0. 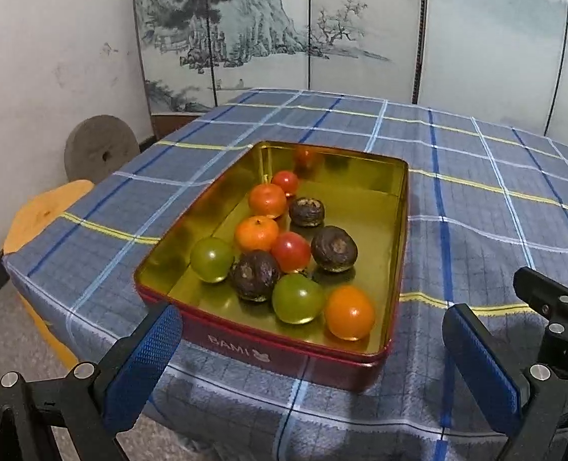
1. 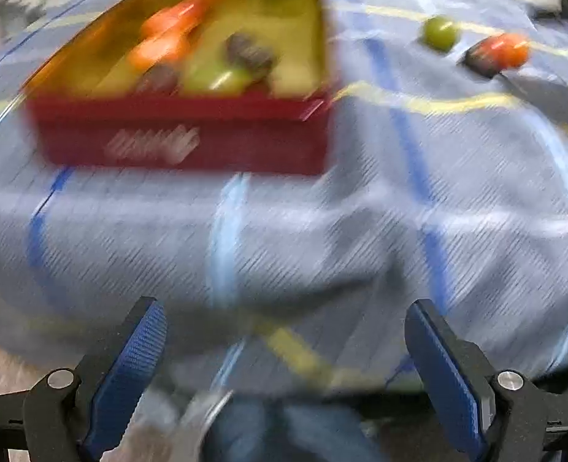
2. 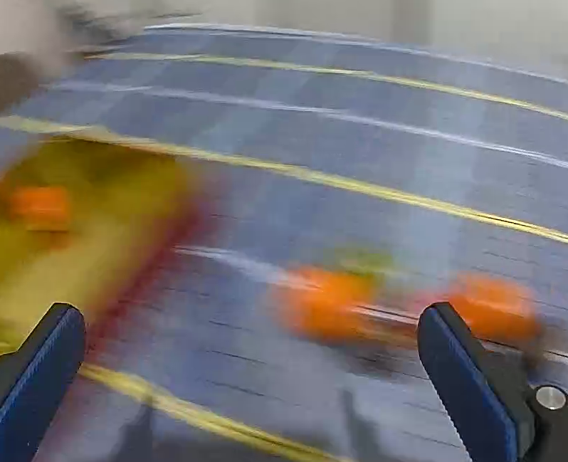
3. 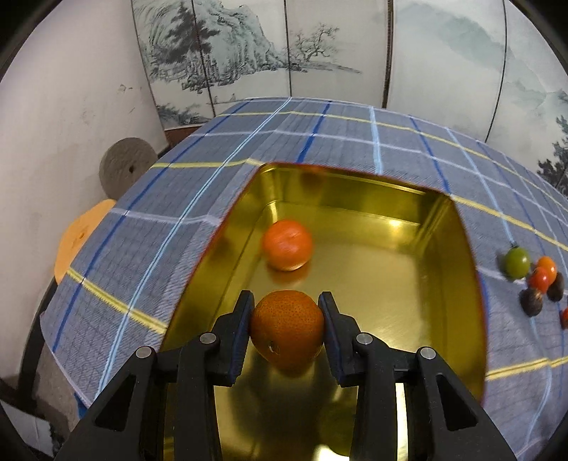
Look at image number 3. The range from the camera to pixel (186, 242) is 20.1 cm.
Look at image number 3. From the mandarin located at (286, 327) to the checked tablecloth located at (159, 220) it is 20.9 cm.
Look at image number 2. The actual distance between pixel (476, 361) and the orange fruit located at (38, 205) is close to 33.7 cm.
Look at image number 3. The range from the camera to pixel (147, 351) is 6.2 cm.
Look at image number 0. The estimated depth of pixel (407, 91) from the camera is 92.9 cm.
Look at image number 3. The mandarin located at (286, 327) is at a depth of 8.9 cm.
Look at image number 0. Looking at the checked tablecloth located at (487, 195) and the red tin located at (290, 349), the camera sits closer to the red tin.
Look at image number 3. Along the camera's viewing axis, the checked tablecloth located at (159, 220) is 22.5 cm out.
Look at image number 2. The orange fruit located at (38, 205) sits 31.8 cm from the camera.
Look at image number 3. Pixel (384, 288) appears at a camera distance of 15.9 cm.
